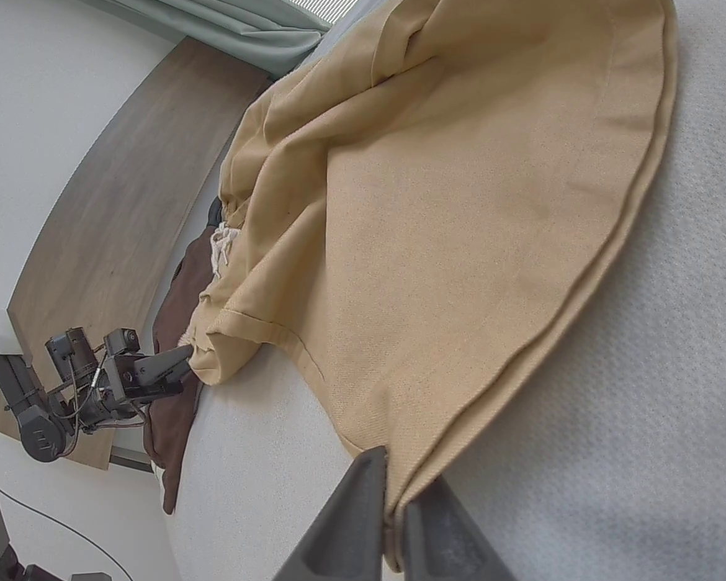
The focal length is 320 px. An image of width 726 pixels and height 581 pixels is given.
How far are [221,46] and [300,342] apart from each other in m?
1.316

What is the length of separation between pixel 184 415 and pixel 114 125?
1.024m

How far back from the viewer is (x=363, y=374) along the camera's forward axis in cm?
11.2

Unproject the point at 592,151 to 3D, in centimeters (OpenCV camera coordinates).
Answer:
(6.2, -3.8, 7.0)

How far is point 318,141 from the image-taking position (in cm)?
17.6

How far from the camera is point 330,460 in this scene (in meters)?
0.125

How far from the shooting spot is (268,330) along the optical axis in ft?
0.598

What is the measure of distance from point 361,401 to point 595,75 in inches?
5.27

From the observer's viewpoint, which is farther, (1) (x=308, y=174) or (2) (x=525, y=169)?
(1) (x=308, y=174)

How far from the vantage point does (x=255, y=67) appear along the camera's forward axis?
1149mm

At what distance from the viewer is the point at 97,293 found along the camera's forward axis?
0.746 m

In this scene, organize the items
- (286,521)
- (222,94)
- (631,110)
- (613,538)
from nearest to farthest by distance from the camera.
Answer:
1. (613,538)
2. (631,110)
3. (286,521)
4. (222,94)

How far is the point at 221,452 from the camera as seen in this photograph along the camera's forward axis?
0.775ft

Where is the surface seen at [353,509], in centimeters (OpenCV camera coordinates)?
(-0.3, 4.9, 6.4)

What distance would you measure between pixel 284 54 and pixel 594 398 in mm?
1342

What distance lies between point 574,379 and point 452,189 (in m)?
0.078

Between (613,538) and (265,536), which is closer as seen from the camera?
(613,538)

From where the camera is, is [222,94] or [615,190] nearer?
[615,190]

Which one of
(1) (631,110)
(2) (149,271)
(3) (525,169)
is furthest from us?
(2) (149,271)

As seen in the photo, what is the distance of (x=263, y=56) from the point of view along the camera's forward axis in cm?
101.7

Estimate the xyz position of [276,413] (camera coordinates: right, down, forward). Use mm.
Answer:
(-51, 71, 180)

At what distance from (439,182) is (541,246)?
5.4 centimetres

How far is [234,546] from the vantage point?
167 mm
